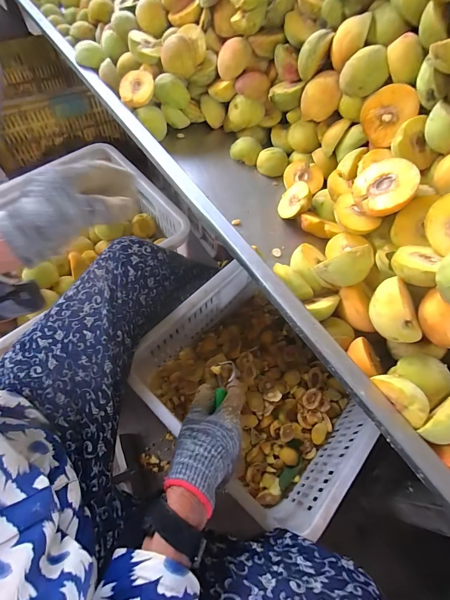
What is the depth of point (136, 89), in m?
0.488
